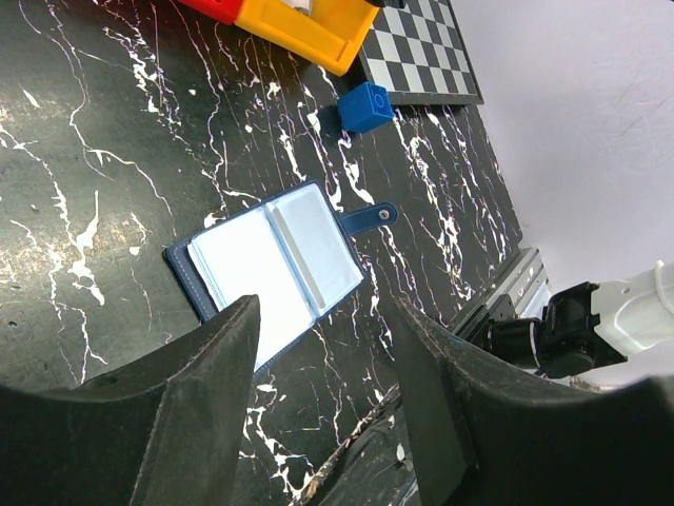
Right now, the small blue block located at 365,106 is 11 inches from the gripper tips.
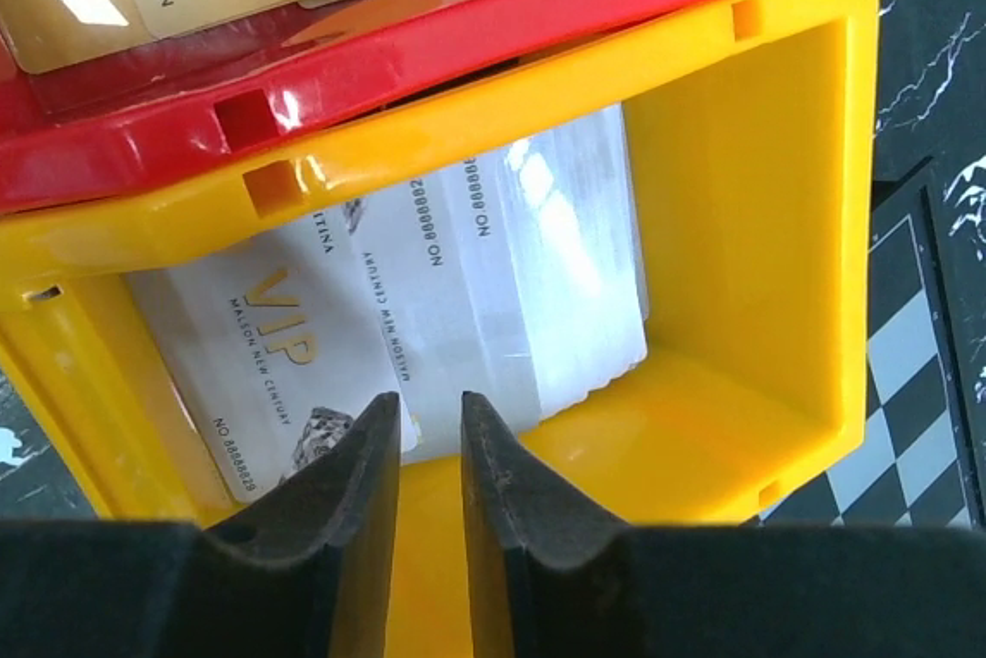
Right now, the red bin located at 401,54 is 3 inches from the gripper tips.
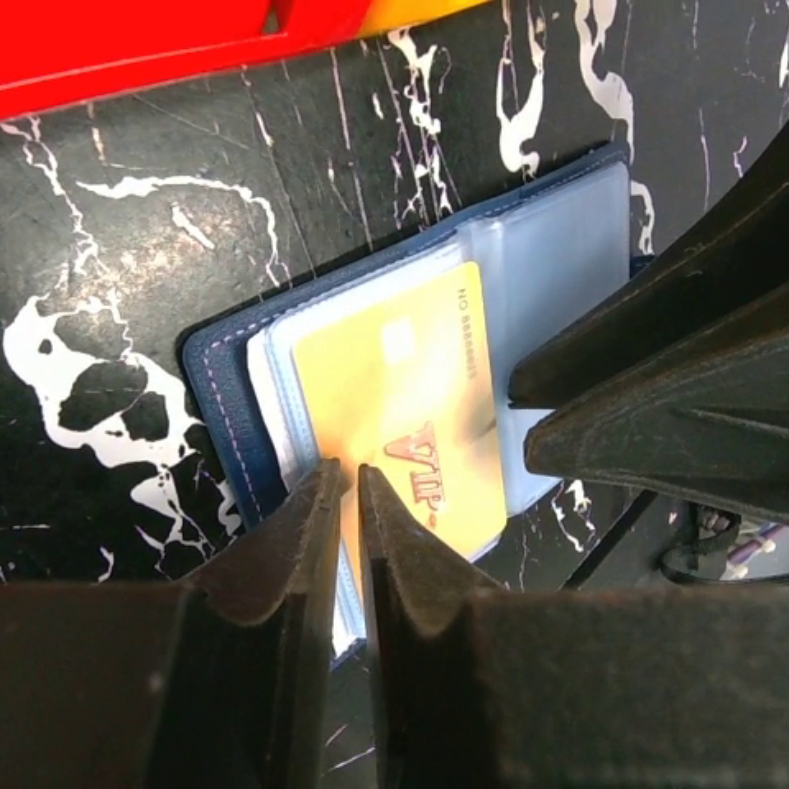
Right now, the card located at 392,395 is 1 inch from the gripper tips.
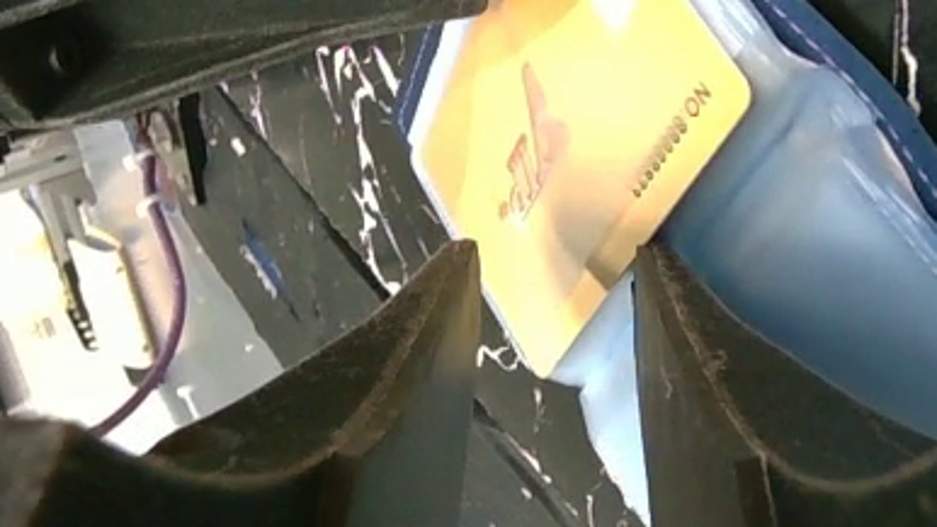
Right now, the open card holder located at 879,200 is 2 inches from the gripper tips.
